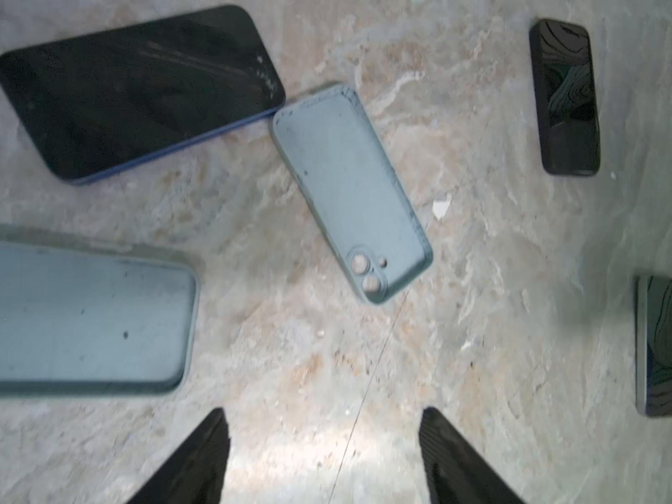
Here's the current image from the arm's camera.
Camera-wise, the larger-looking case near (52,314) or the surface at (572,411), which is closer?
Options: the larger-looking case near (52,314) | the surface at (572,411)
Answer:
the larger-looking case near (52,314)
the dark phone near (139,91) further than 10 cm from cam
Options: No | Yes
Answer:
Yes
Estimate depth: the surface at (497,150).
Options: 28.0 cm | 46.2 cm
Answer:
28.0 cm
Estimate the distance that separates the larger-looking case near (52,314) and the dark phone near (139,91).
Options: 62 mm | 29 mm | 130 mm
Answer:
130 mm
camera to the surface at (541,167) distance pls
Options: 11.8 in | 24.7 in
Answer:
11.8 in
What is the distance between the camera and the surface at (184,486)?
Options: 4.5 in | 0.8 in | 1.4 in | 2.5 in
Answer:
2.5 in
